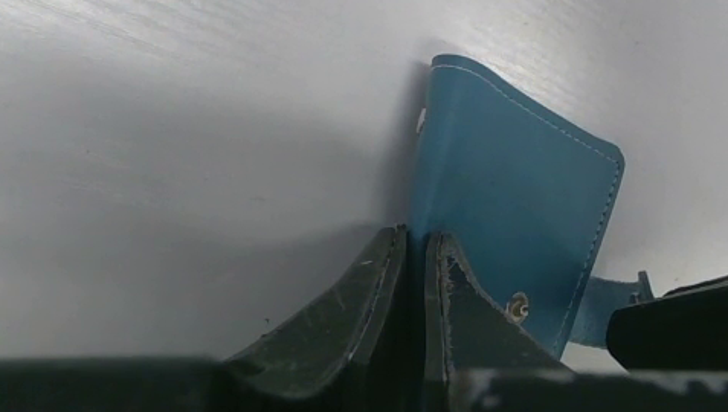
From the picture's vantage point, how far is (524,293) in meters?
0.178

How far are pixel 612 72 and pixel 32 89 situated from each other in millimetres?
151

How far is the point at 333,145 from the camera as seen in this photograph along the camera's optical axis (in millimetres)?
158

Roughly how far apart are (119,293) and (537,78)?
0.118 meters

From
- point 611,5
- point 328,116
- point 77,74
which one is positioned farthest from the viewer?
point 611,5

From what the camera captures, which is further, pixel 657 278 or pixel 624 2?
pixel 657 278

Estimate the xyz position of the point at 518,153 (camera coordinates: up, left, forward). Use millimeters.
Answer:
(14, -41, 171)

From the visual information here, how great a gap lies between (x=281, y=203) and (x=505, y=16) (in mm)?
77

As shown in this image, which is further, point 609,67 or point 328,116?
point 609,67

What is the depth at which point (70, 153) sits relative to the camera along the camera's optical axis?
0.136 meters

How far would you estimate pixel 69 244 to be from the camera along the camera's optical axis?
139 millimetres

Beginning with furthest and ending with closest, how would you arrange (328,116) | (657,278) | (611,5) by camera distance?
1. (657,278)
2. (611,5)
3. (328,116)

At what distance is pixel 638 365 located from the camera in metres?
0.157

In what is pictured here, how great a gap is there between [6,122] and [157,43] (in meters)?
0.031

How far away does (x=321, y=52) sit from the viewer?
0.152 m

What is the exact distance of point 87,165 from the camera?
137 mm

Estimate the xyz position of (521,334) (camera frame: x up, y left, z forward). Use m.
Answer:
(-0.017, -0.021, 0.087)

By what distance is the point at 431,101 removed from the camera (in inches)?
6.37

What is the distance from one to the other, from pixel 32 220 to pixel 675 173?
18.5 cm

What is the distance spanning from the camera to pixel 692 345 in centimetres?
13.9

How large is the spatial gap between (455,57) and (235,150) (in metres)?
0.058

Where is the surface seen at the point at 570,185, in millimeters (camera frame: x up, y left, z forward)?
(6, -59, 183)

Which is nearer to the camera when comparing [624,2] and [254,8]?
[254,8]
